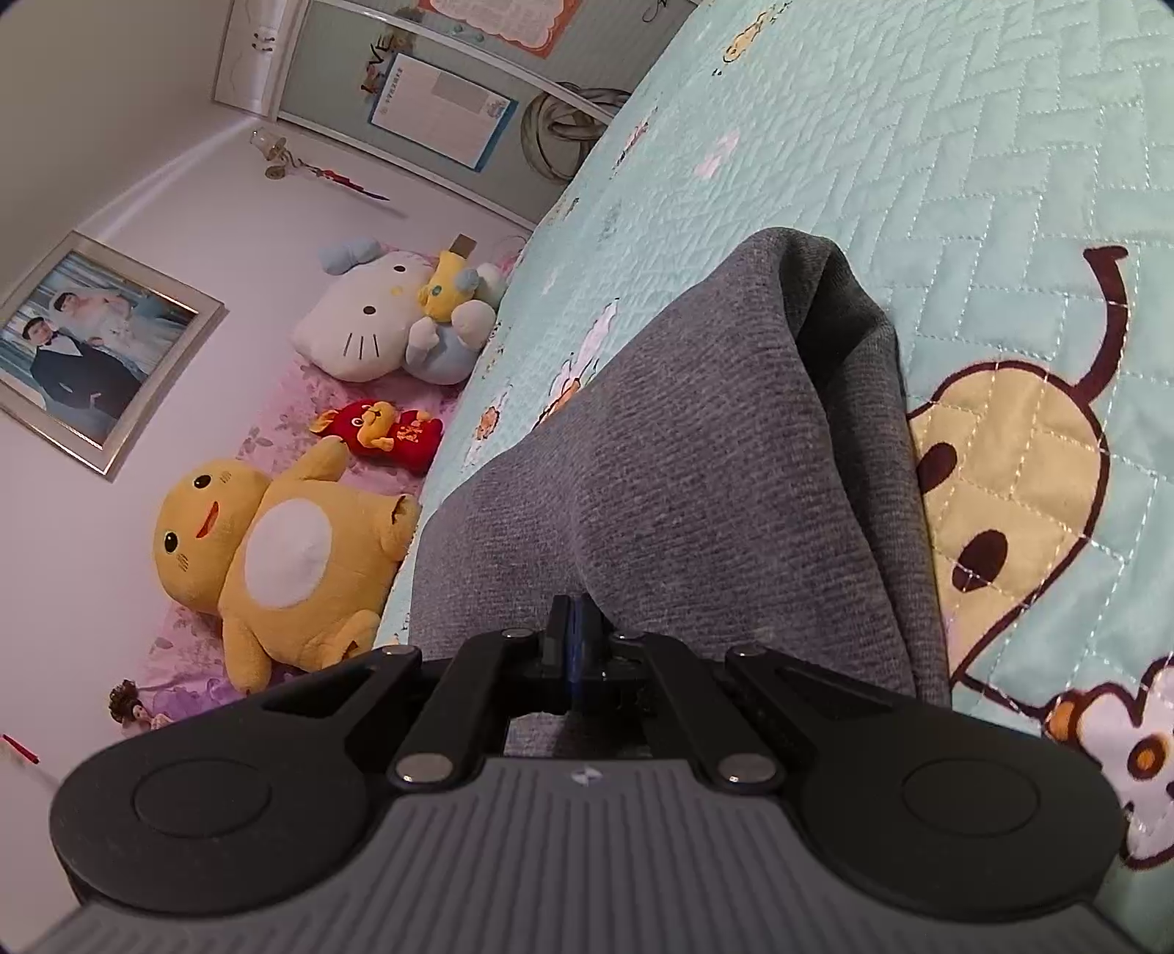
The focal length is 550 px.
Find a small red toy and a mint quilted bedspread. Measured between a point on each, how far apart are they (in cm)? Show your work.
Small red toy: at (405, 439), depth ≈ 134.3 cm
Mint quilted bedspread: at (984, 157), depth ≈ 10.4 cm
Gap across the image ≈ 58.4 cm
Depth gap = 134.3 − 10.4 = 123.9 cm
Distance = √(gap across the image² + depth gap²) = √(58.4² + 123.9²) = 137.0 cm
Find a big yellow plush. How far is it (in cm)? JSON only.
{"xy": [295, 558], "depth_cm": 94.9}
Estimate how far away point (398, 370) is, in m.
1.513
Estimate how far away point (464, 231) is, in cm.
228.1
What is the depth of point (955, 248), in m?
0.110
